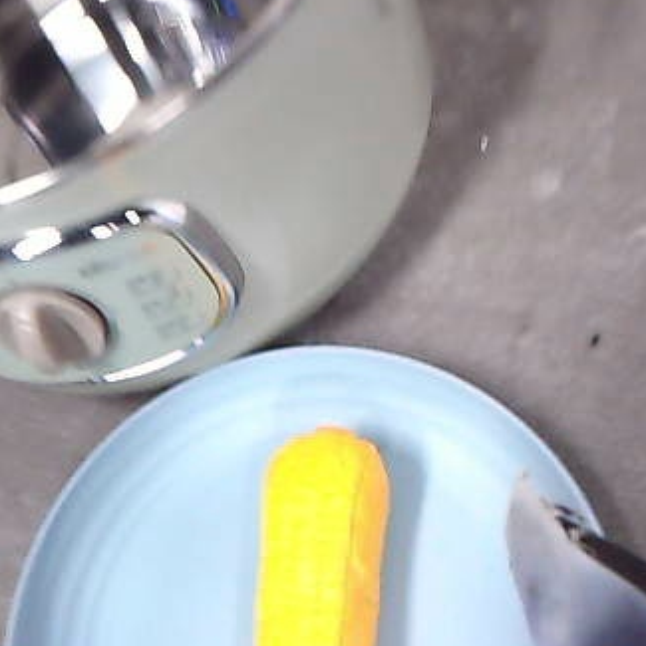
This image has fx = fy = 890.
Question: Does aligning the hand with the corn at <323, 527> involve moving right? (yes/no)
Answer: Yes.

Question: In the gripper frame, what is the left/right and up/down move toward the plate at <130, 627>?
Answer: Left by 2.7 centimeters and down by 13.9 centimeters.

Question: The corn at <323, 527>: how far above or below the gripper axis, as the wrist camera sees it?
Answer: Down by 8.0 centimeters.

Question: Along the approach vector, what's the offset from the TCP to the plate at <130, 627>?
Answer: 15.0 centimeters.

